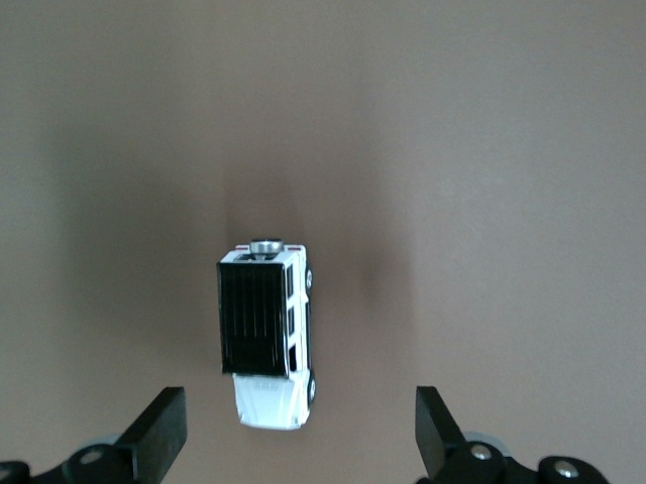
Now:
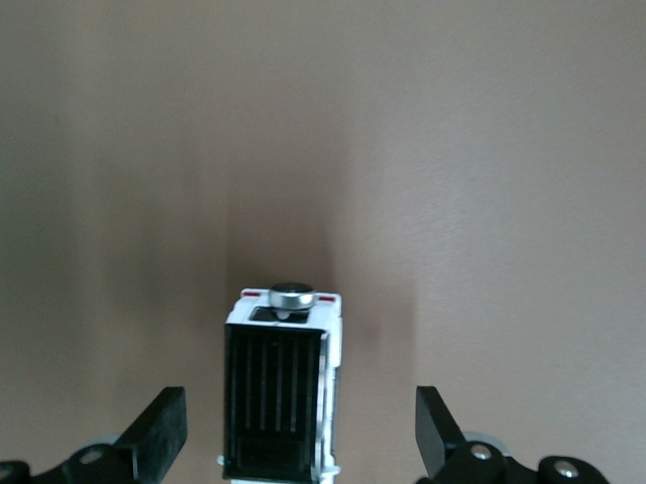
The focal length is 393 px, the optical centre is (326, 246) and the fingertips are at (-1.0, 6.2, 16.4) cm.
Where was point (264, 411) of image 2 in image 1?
[246, 323]
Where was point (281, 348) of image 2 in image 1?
[253, 277]
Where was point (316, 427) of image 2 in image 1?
[283, 335]
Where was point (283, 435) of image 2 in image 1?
[259, 339]
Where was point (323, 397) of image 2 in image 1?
[289, 315]
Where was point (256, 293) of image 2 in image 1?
[246, 248]
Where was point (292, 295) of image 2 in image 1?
[266, 244]
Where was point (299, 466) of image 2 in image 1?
[272, 363]
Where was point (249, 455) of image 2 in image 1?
[238, 355]
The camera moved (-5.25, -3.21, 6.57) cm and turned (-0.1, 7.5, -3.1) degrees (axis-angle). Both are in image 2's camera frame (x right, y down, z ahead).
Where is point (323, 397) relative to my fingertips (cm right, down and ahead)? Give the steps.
In image 1: (289, 315)
Lens distortion: small
Corrected for the turn = (289, 315) rotated by (0.1, -7.5, 3.1) degrees = (232, 312)
Disparity in x = 232 - 323 = -91 px
Pixels from centre = 232 - 326 = -94 px
Depth = (focal length · move right - pixels from centre · move ahead) / disparity = (393 · (-5.25) - (-94) · 6.57) / (-91) = (-2063.25 - (-617.58)) / (-91) = -1445.67 / (-91) = 15.9 cm
Right of the camera = (x - centre x) · depth / focal length = (323 - 326) · 15.9 / 393 = -0.1 cm
Down from the camera = (y - centre y) · depth / focal length = (397 - 246) · 15.9 / 393 = 6.1 cm
From the fingertips = (right, down, depth) - fingertips = (-0.1, 6.1, 15.9) - (-1.0, 6.2, 16.4) = (0.9, -0.1, -0.5) cm
Is that point where the fingertips would close? yes
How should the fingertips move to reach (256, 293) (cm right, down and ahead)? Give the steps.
In image 1: (246, 248)
Lens distortion: small
Corrected for the turn = (246, 248) rotated by (0.1, -7.5, 3.1) degrees = (191, 241)
Disparity in x = 191 - 256 = -65 px
Pixels from centre = 191 - 326 = -135 px
Depth = (focal length · move right - pixels from centre · move ahead) / disparity = (393 · (-5.25) - (-135) · 6.57) / (-65) = (-2063.25 - (-886.95)) / (-65) = -1176.3 / (-65) = 18.1 cm
Right of the camera = (x - centre x) · depth / focal length = (256 - 326) · 18.1 / 393 = -3.2 cm
Down from the camera = (y - centre y) · depth / focal length = (293 - 246) · 18.1 / 393 = 2.2 cm
From the fingertips = (right, down, depth) - fingertips = (-3.2, 2.2, 18.1) - (-1.0, 6.2, 16.4) = (-2.2, -4.0, 1.7) cm
Is that point where the fingertips would close? no
